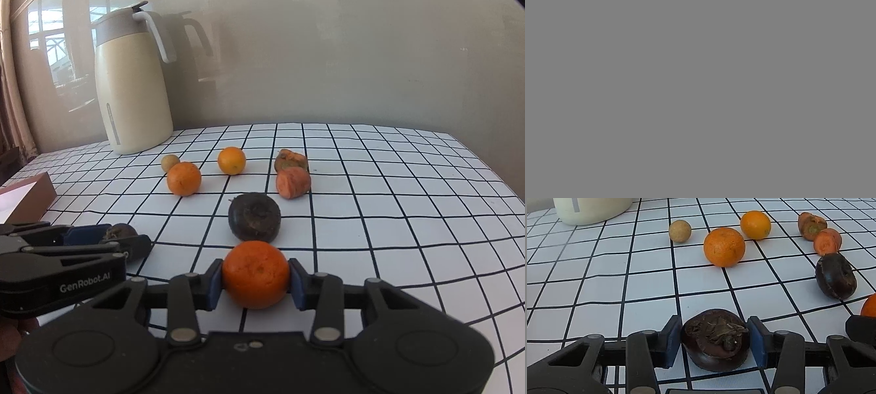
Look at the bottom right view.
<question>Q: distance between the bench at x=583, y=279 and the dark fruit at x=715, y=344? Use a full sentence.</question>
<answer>The Euclidean distance from the bench at x=583, y=279 to the dark fruit at x=715, y=344 measures 16.3 cm.</answer>
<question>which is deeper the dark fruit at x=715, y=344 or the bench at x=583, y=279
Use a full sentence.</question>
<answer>Of the pair the dark fruit at x=715, y=344 and the bench at x=583, y=279, the one farther out is the bench.</answer>
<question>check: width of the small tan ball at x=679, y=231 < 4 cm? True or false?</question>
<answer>True</answer>
